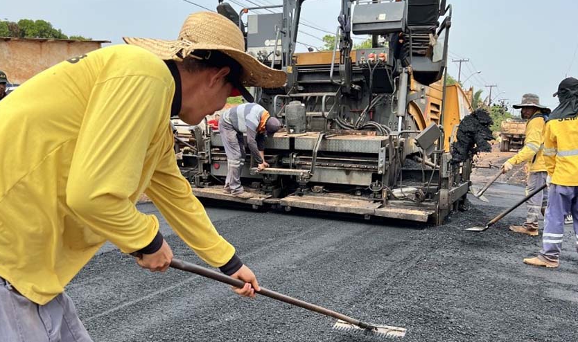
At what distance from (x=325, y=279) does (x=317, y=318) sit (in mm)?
708

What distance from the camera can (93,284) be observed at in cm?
328

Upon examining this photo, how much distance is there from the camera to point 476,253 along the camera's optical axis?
444 centimetres

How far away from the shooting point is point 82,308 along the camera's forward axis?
2864mm

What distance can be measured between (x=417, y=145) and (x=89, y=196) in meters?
4.70

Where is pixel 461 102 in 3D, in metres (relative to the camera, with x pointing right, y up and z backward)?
(3.57, 1.42, -9.41)

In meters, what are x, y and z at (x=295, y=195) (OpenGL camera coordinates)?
(0.09, -0.32, -5.99)

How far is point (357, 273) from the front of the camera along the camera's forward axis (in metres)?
3.68

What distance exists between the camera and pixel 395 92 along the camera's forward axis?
6.51m

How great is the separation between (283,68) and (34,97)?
5.75 metres

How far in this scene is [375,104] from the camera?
21.8ft

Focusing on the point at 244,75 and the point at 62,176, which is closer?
the point at 62,176

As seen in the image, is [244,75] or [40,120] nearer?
[40,120]

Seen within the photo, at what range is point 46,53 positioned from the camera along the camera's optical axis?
1306 cm

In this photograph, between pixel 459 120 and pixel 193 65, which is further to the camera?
pixel 459 120

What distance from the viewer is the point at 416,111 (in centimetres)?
702

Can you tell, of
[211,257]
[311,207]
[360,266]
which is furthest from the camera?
[311,207]

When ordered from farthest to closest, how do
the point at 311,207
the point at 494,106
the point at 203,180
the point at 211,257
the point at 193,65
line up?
1. the point at 494,106
2. the point at 203,180
3. the point at 311,207
4. the point at 211,257
5. the point at 193,65

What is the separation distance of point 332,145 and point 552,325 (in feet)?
11.2

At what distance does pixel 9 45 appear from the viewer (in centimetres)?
1256

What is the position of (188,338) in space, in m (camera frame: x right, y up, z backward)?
(-0.56, -0.93, -2.52)

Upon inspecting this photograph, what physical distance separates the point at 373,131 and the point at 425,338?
13.8ft

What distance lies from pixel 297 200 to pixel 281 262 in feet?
5.99
